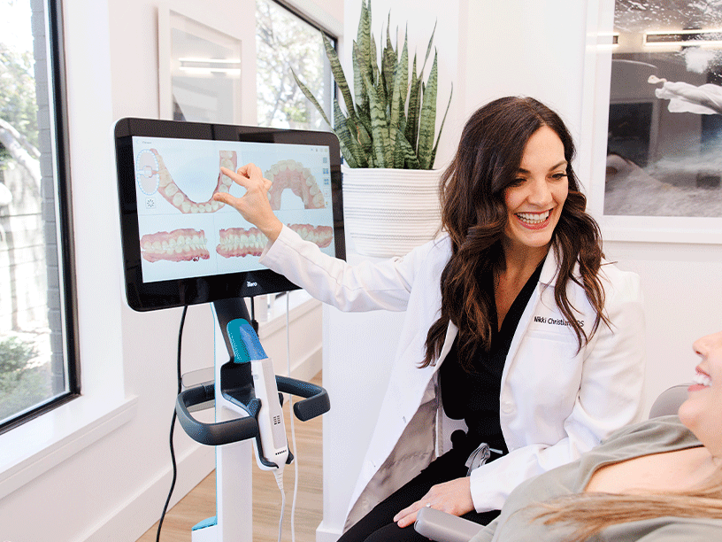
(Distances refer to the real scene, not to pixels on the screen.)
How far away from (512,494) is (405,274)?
0.73 m

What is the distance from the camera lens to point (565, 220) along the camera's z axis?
4.94 ft

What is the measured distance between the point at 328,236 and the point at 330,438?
89 centimetres

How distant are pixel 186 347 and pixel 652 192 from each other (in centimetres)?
202

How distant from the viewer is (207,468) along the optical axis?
9.55 ft

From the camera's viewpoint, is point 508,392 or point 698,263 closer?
point 508,392

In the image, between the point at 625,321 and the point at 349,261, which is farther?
the point at 349,261

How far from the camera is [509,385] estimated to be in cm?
143

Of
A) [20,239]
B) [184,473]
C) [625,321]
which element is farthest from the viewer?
[184,473]

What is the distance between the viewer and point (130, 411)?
230 centimetres

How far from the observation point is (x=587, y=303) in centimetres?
139

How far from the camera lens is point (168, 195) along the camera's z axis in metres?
1.30

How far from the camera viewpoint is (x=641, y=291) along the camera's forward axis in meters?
1.40

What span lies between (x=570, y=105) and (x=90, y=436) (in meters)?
2.12

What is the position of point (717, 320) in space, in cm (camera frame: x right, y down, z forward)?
(138, 19, 227)

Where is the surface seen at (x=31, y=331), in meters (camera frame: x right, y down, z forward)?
(-1.14, 0.21, 2.15)

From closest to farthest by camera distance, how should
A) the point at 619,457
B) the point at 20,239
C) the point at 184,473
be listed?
the point at 619,457
the point at 20,239
the point at 184,473

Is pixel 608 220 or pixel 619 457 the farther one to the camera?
pixel 608 220

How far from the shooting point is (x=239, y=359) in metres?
1.32

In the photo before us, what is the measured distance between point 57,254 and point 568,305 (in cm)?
179

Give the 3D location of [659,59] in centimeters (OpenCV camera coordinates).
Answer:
(112, -79, 220)

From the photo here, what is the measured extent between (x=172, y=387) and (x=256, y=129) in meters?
1.50

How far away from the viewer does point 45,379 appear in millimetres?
2228
